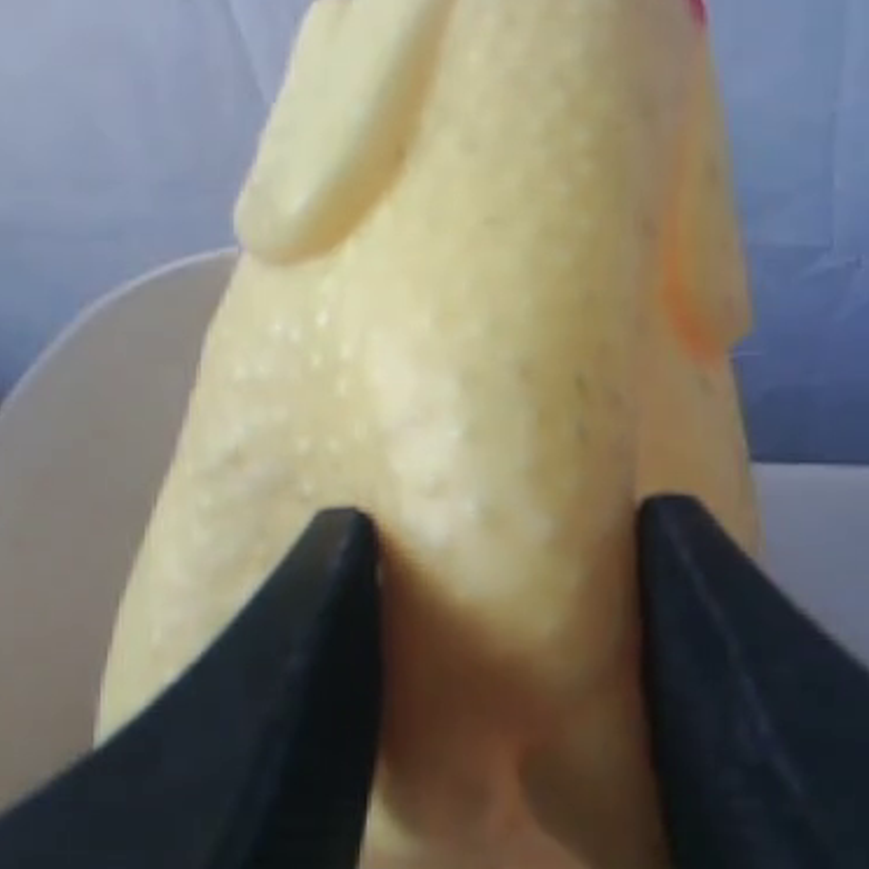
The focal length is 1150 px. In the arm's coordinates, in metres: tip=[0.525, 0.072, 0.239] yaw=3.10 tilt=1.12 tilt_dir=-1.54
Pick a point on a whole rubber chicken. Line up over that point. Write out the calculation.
Whole rubber chicken: at (482, 316)
Spot straight below the gripper: (511, 603)
Offset right in the image ≈ 0.000 m
Offset up in the image ≈ 0.016 m
Image right, in the arm's axes = (cos(yaw), sin(yaw)) = (cos(3.10), sin(3.10)) = (-0.999, 0.042)
Image up, in the arm's axes = (-sin(yaw), cos(yaw)) = (-0.042, -0.999)
Move = offset right × image right + offset up × image up = 0.000 × (-0.999, 0.042) + 0.016 × (-0.042, -0.999) = (-0.001, -0.016) m
New position = tip + move = (0.525, 0.072) + (-0.001, -0.016) = (0.524, 0.056) m
Distance to move = √((-0.001)² + (-0.016)²) = 0.016 m
Lined up to begin with (within 0.02 m)? 0.016 < 0.02, so yes
